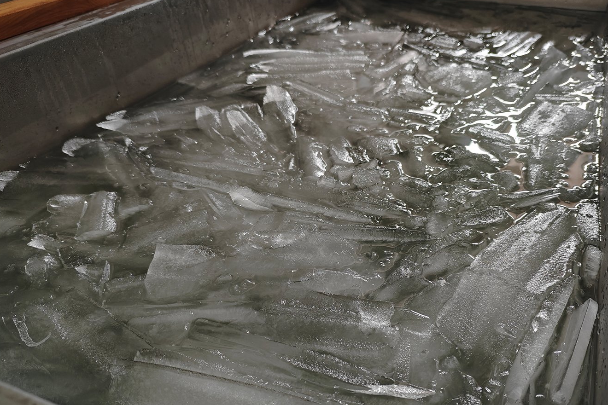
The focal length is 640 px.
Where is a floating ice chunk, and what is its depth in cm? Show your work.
Pixel: (513, 286)
Edges: (463, 350), (566, 209)
Apparent size = √((566 − 463)² + (350 − 209)²) = 175 px
True size ≈ 20.0 cm
Depth = focal length × true size / apparent size = 640 × 20.0 / 175 = 73.1 cm
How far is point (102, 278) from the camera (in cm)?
77.4
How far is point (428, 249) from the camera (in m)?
0.805
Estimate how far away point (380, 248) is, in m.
0.815
